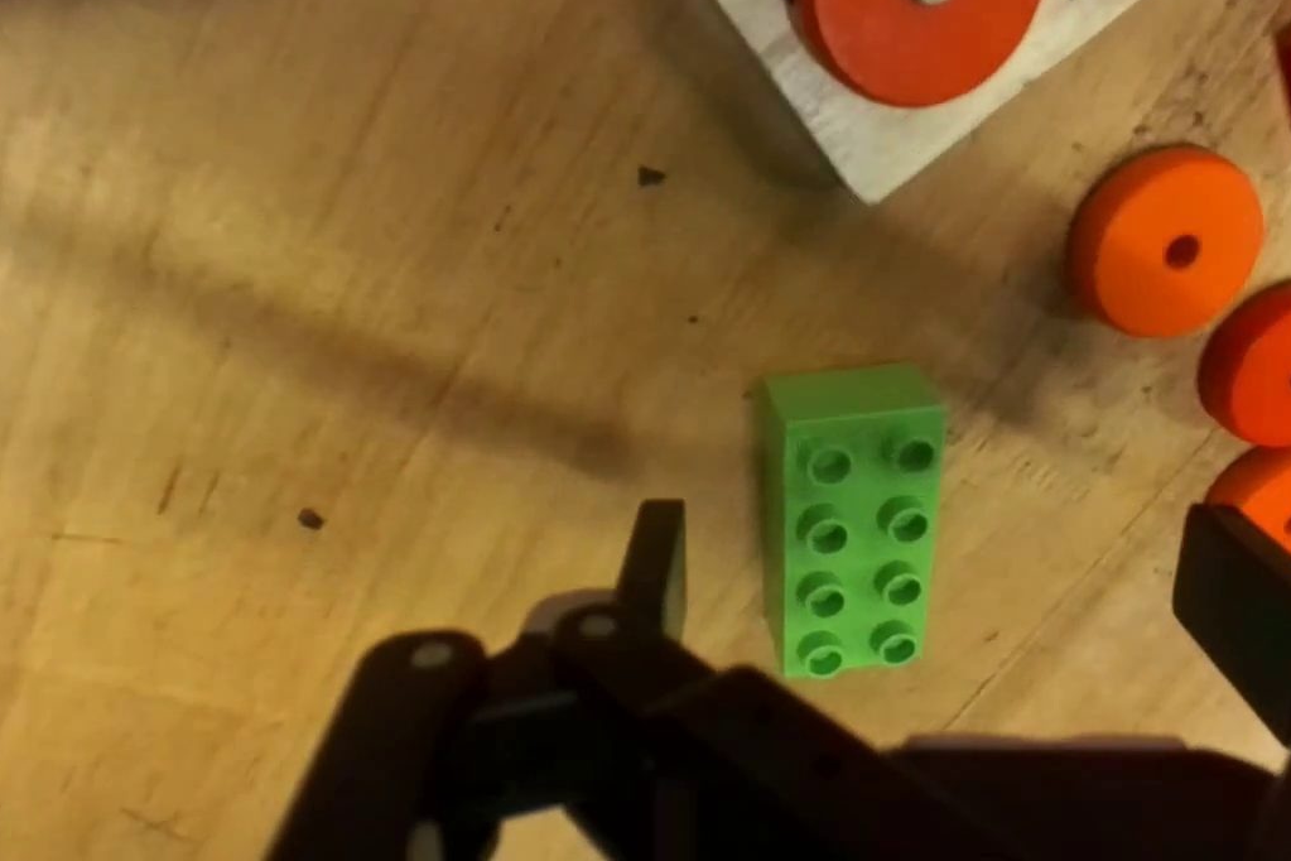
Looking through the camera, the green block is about 7.0 inches away.
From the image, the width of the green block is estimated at 1.3 inches.
